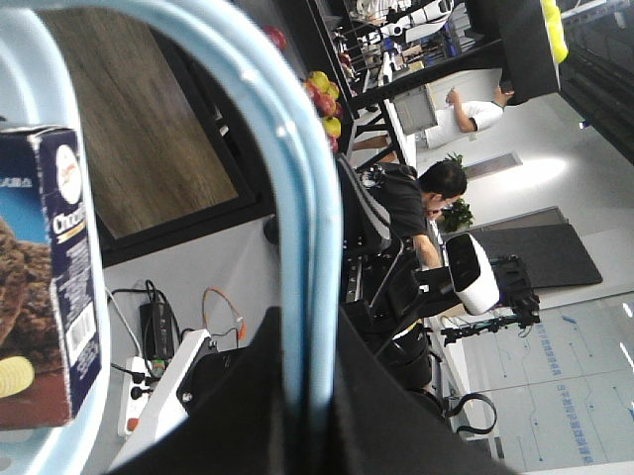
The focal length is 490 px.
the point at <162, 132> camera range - 48.4 in.
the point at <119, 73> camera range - 45.8 in.
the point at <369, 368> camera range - 3.4 in.
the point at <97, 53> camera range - 45.0 in.
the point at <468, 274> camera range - 14.5 in.
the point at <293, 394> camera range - 3.3 in.
